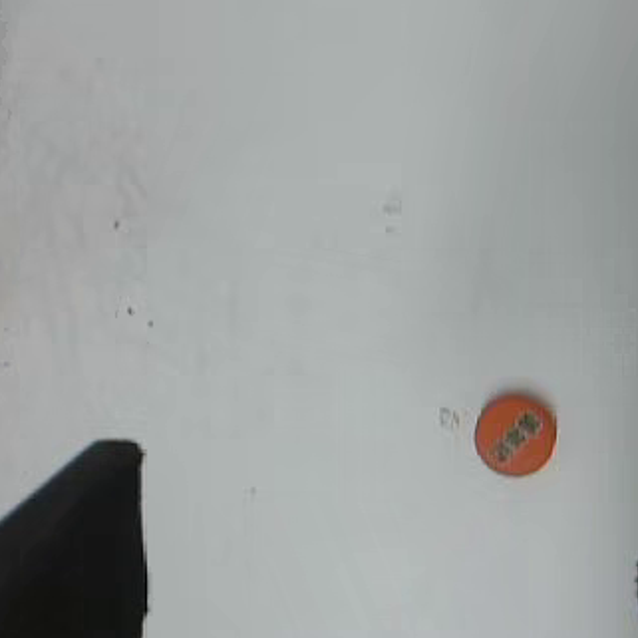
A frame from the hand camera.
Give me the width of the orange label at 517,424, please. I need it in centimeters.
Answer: roughly 2.8 centimeters
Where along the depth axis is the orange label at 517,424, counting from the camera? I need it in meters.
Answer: It's roughly 0.346 meters from the lens.
